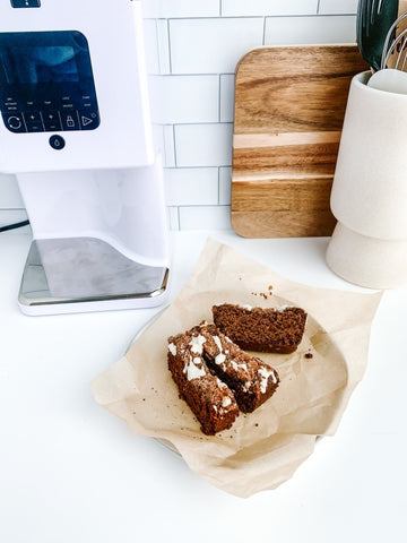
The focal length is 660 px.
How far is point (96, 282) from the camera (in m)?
0.781
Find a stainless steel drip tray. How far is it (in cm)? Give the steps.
Position in the image: (85, 273)
Edge pixels: (24, 270), (167, 277)
Span in the image = √((167 − 24)² + (277 − 270)²) = 143 px
True span ≈ 17.3 cm
Depth = focal length × true span / span in the image = 660 × 17.3 / 143 = 79.8 cm
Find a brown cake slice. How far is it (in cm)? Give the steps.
Position in the image: (200, 384)
Edge pixels: (175, 336), (224, 429)
Span in the image = √((224 − 175)² + (429 − 336)²) = 105 px
True span ≈ 10.2 cm
Depth = focal length × true span / span in the image = 660 × 10.2 / 105 = 64.1 cm
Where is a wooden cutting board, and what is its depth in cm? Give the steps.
Position in the image: (287, 137)
Edge pixels: (271, 236), (305, 46)
Span in the image = √((305 − 271)² + (236 − 46)²) = 193 px
True span ≈ 24.5 cm
Depth = focal length × true span / span in the image = 660 × 24.5 / 193 = 83.8 cm
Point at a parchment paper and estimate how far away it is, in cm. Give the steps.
Position in the image: (283, 412)
Edge pixels: (124, 421), (369, 328)
Span in the image = √((369 − 124)² + (421 − 328)²) = 262 px
True span ≈ 26.3 cm
Depth = focal length × true span / span in the image = 660 × 26.3 / 262 = 66.3 cm
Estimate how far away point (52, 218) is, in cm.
83.9
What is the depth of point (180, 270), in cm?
84.2
